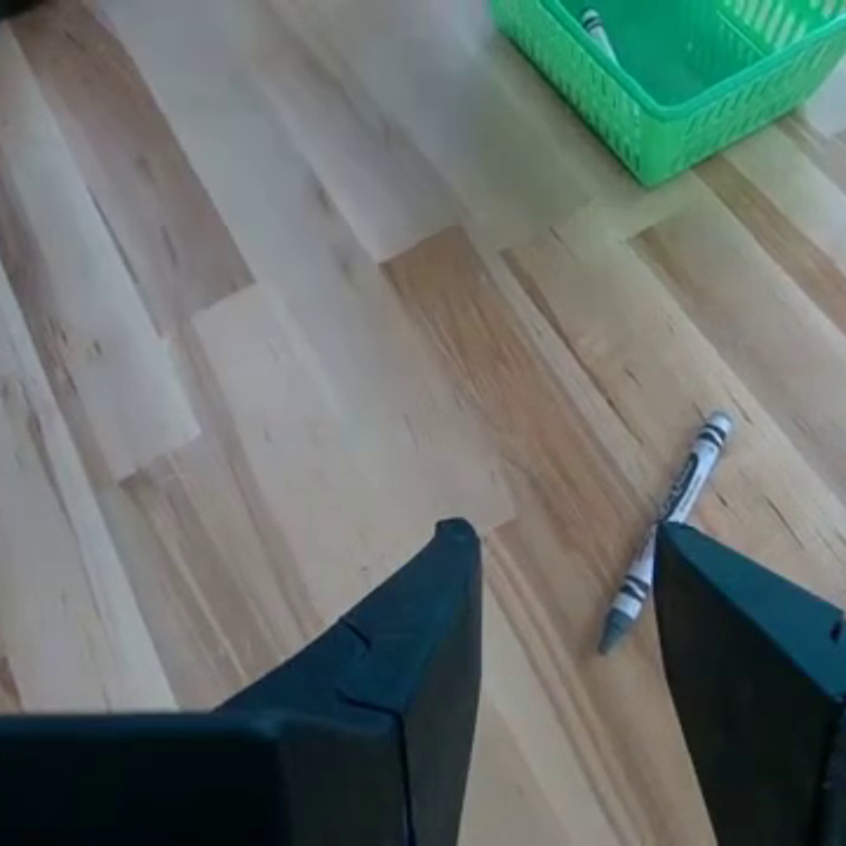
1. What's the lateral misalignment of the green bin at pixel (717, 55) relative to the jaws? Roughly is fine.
8 centimetres right
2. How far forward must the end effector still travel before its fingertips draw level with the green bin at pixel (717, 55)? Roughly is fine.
approximately 27 centimetres
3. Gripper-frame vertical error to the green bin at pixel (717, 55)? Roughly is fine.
9 centimetres up
